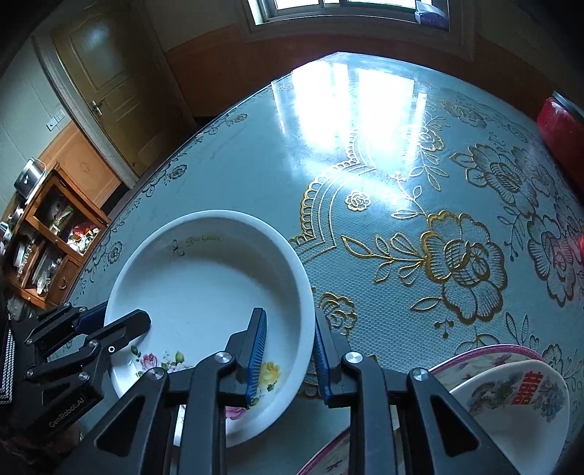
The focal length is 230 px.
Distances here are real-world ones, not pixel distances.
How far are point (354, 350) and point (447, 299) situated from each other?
0.073m

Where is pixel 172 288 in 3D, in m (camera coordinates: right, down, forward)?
(-0.087, 0.026, 0.152)

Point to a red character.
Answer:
[530, 387]

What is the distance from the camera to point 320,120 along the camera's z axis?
9.40 inches

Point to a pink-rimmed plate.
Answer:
(485, 353)

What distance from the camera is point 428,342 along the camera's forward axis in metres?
0.111

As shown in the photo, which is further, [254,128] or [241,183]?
[254,128]

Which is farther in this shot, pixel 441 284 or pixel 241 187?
pixel 241 187

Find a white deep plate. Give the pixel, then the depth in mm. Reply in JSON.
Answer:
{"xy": [204, 277], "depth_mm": 152}

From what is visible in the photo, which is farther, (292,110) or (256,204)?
(292,110)

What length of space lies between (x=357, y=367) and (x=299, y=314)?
43mm

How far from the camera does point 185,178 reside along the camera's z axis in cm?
22.5

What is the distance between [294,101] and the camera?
277 mm

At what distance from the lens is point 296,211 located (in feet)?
0.571

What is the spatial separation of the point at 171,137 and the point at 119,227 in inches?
92.47

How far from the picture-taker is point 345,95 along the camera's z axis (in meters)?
0.268

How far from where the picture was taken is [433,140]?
194mm

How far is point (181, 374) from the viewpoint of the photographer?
0.225ft

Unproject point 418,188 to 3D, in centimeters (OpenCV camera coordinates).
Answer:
(11.4, -5.8, 16.5)

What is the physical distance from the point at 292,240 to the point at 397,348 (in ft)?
0.337

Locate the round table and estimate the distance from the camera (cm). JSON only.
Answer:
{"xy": [402, 175], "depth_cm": 17.5}
